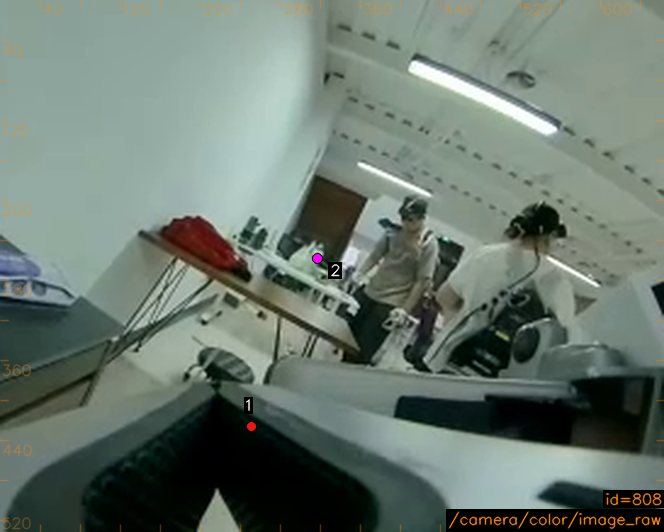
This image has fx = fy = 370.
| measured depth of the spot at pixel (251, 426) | 0.1 m |
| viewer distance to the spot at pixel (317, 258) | 3.3 m |
